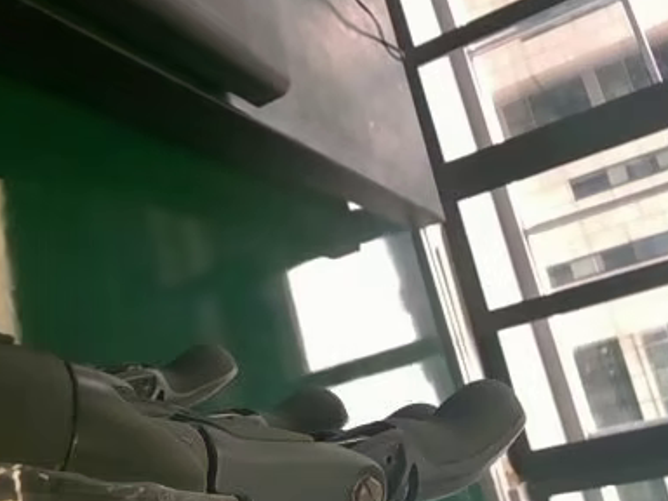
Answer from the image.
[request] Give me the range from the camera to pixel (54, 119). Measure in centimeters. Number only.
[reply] 38.4
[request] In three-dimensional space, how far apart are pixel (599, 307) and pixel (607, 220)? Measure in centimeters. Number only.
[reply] 29.0
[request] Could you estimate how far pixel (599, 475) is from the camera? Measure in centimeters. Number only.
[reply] 251.0
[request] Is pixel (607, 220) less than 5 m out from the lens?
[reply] yes
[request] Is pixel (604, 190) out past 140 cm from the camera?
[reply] yes
